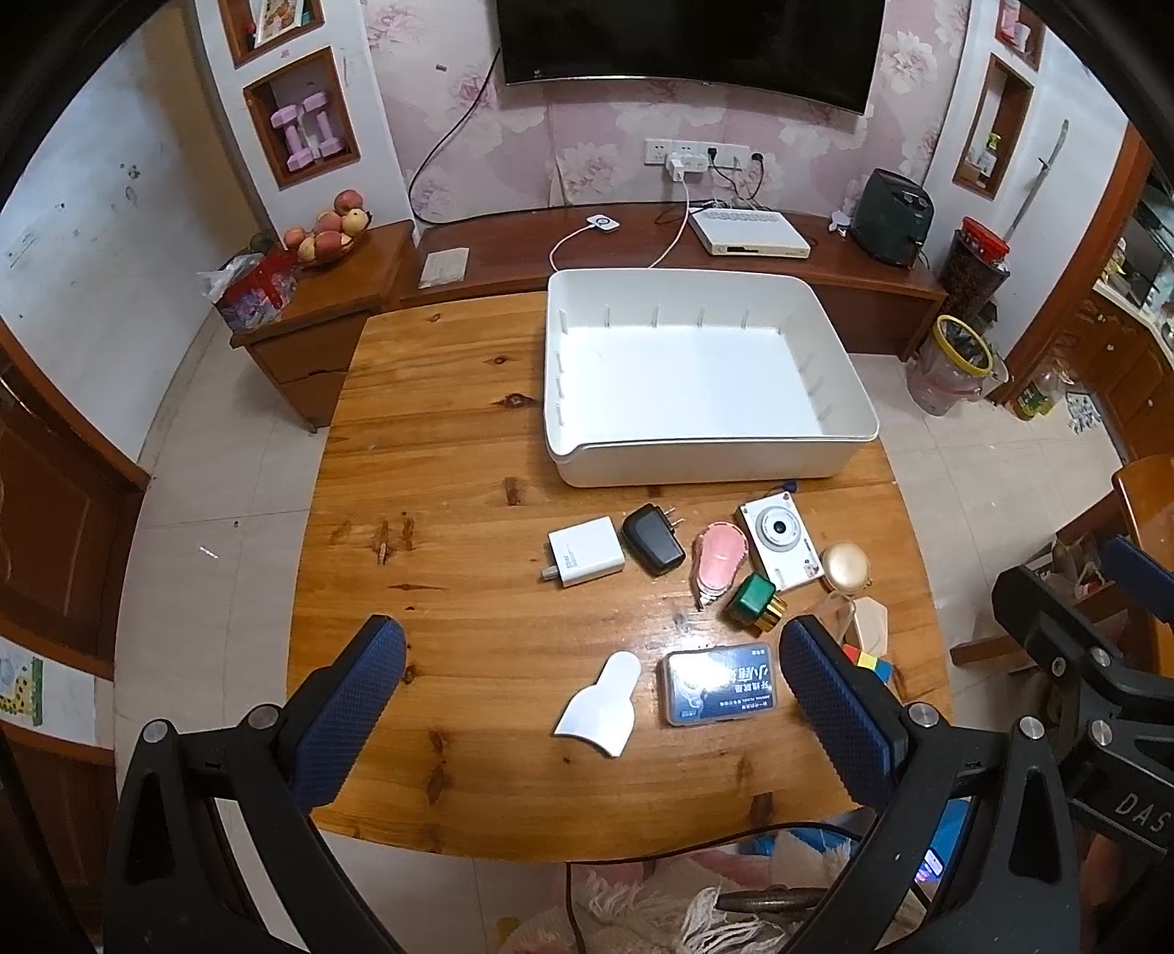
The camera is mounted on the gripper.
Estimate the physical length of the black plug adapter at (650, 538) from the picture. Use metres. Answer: Approximately 0.058 metres.
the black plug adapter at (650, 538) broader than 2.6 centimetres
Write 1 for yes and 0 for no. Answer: 1
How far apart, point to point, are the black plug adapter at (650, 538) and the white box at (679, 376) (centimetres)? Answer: Around 20.8 centimetres, point to point.
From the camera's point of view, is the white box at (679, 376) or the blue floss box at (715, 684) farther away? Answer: the white box
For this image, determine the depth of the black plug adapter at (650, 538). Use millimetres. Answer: 373 millimetres from the camera.
